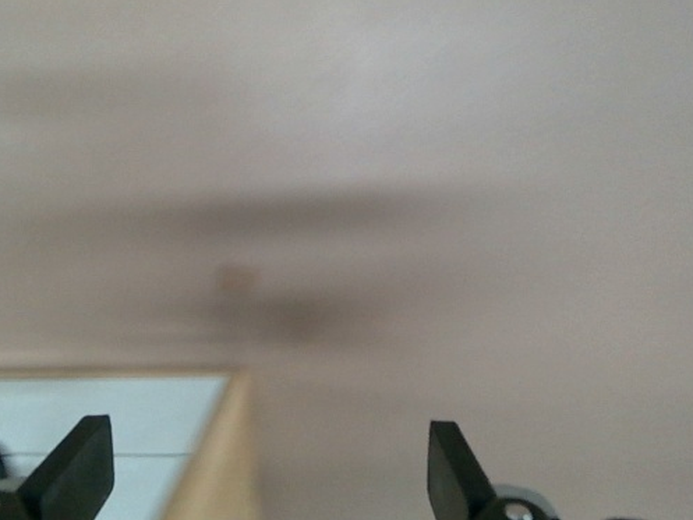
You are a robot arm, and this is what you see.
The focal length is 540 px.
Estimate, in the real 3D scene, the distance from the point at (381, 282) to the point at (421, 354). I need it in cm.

6.4

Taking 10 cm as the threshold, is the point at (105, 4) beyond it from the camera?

yes

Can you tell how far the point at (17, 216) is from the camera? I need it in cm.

39.1

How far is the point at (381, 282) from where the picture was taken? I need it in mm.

400

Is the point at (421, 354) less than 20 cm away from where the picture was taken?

no

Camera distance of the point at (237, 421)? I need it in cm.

37.7

